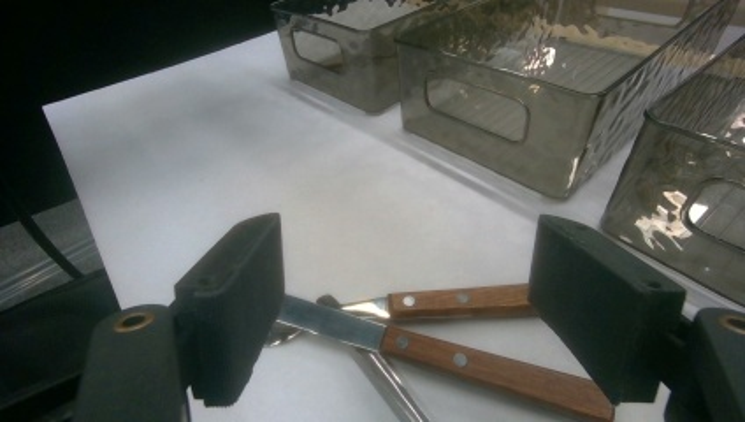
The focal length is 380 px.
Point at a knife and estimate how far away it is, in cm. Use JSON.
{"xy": [568, 392], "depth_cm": 15.4}
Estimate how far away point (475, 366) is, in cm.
16.5
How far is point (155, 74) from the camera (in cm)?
47.9
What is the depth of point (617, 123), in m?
0.240
